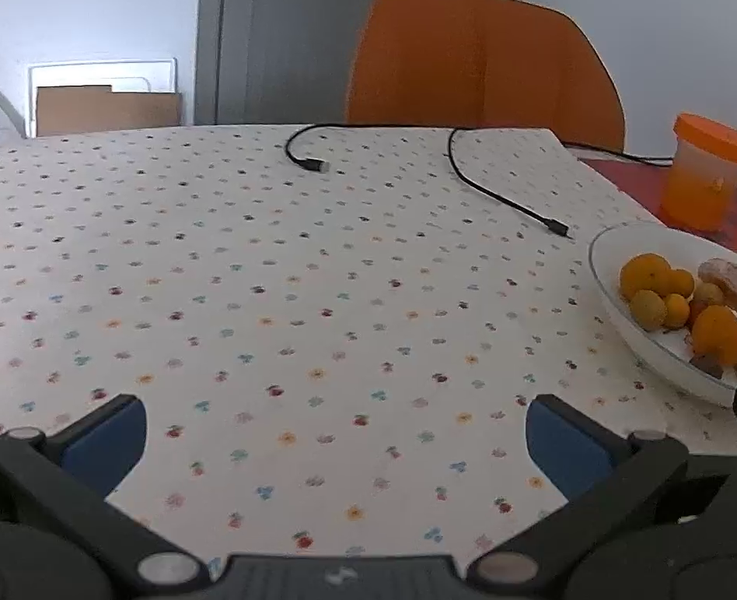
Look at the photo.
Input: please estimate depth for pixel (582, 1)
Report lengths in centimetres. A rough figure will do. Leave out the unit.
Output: 123
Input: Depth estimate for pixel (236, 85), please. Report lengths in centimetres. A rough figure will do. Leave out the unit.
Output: 162
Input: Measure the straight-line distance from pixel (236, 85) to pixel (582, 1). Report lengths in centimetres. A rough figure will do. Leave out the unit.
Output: 102
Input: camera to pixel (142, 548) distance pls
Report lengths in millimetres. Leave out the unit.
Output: 63
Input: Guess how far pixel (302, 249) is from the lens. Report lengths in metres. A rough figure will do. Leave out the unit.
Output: 0.39
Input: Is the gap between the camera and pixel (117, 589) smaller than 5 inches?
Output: yes
